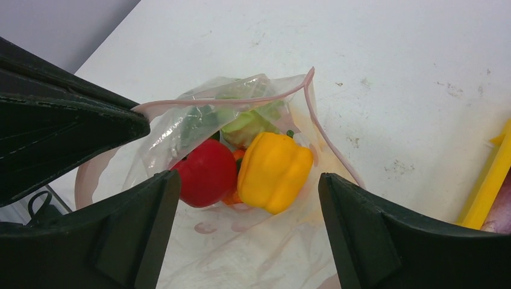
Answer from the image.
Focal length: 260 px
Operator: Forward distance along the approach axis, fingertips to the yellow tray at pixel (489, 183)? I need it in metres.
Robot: 0.062 metres
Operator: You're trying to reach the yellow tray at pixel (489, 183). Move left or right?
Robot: Right
